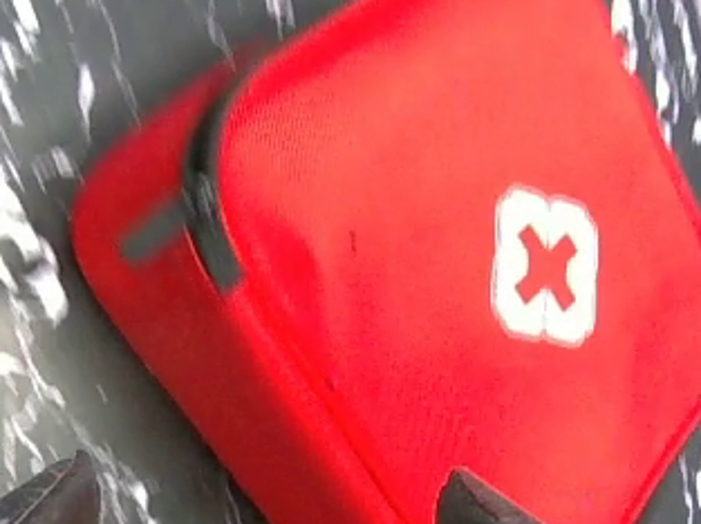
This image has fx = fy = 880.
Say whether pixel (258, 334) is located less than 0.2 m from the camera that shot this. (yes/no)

no

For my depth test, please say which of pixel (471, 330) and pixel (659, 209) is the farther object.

pixel (659, 209)

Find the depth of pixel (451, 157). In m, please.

approx. 0.33 m

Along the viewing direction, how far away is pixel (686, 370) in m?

approx. 0.41 m

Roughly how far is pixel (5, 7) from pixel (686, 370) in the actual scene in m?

approx. 0.33 m

